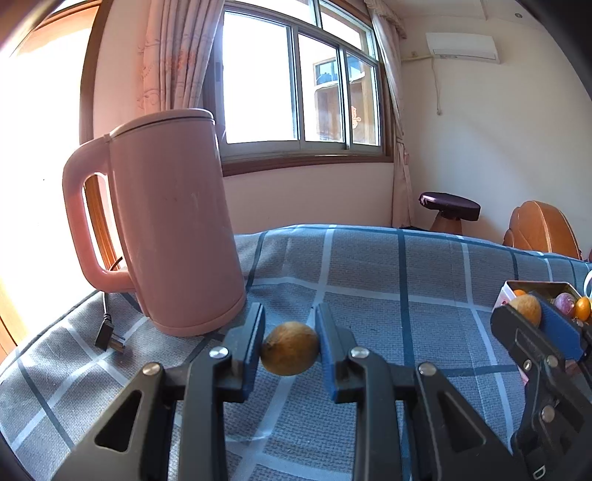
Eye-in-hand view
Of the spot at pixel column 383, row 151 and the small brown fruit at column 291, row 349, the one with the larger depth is the spot at pixel column 383, row 151.
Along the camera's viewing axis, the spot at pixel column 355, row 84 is 1501 millimetres out.
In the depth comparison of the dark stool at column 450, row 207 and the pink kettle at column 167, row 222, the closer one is the pink kettle.
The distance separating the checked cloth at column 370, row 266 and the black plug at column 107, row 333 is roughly 328 millimetres.
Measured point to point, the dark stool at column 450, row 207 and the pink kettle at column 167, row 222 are 1964 millimetres apart.
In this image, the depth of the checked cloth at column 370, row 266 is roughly 279 millimetres.
